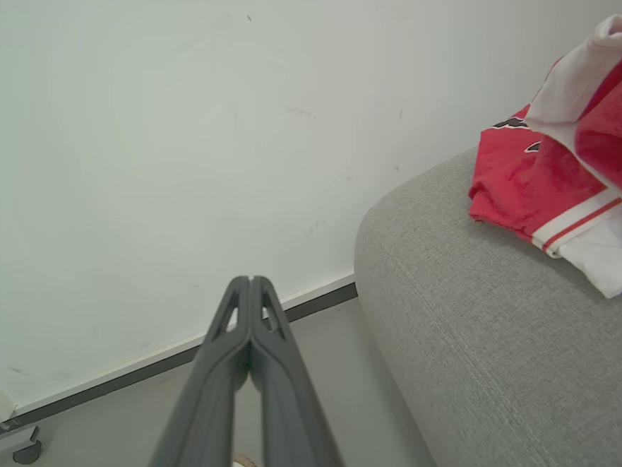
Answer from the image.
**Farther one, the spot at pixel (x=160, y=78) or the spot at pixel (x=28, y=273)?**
spot at pixel (x=28, y=273)

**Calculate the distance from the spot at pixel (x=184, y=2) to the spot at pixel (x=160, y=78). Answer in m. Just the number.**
0.112

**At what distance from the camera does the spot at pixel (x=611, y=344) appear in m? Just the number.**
0.198

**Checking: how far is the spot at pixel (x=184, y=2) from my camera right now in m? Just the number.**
0.476

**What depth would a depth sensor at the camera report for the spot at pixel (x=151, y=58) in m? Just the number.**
0.497

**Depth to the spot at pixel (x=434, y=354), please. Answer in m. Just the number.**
0.273

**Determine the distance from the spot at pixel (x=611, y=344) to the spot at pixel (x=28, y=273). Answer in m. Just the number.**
0.829

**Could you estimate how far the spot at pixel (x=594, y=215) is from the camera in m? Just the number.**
0.238

